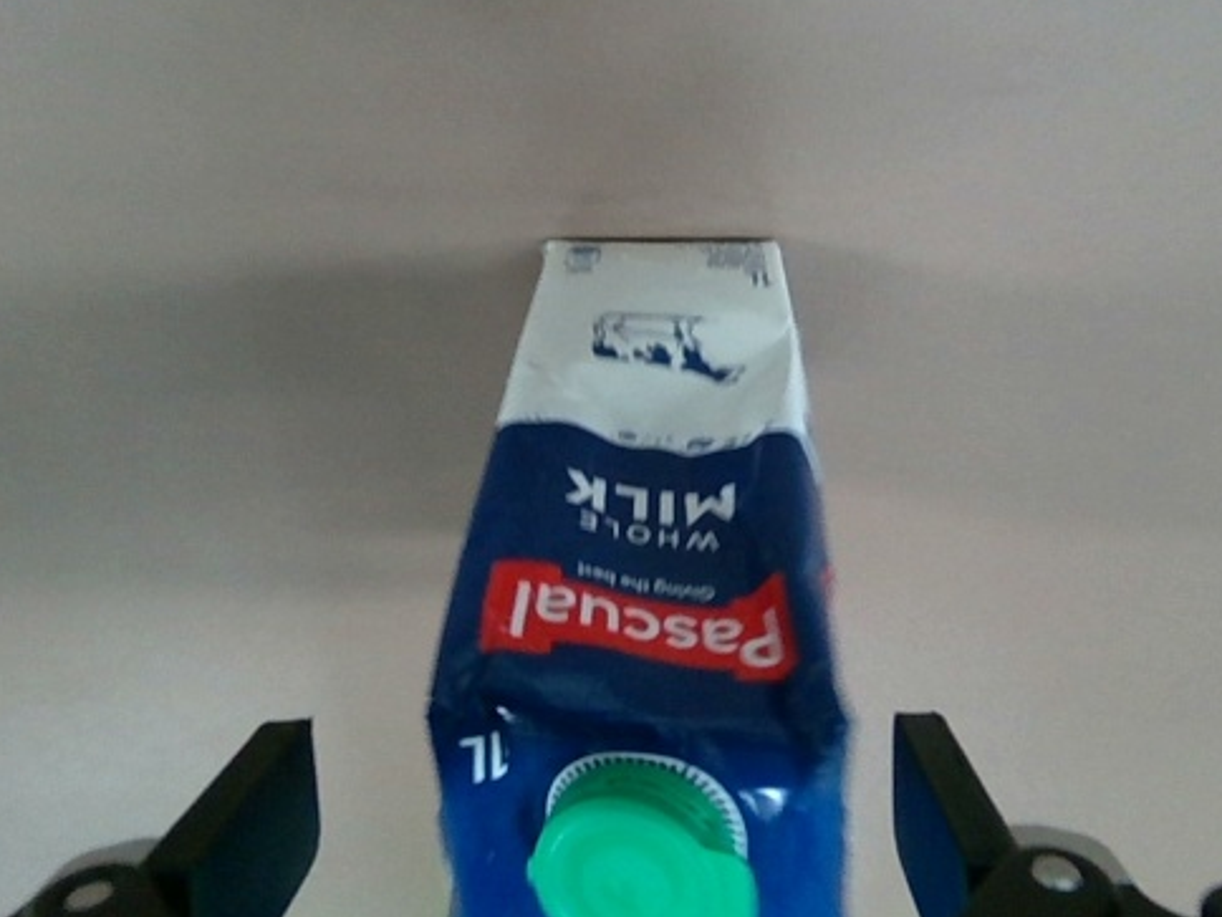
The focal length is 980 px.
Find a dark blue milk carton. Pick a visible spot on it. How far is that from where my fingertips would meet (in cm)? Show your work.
Where the fingertips would meet: at (606, 731), depth ≈ 16.4 cm
Dark blue milk carton: at (640, 726), depth ≈ 16.1 cm
Forward = object depth − fingertip depth = 16.1 − 16.4 = -0.3 cm
Right of the fingertips ≈ 0.6 cm
Down from the fingertips ≈ -0.2 cm
Distance = √(forward² + right² + down²) = √((-0.3)² + 0.6² + (-0.2)²) = 0.7 cm
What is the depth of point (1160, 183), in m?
0.296
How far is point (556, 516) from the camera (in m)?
0.201
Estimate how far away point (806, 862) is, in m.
0.162
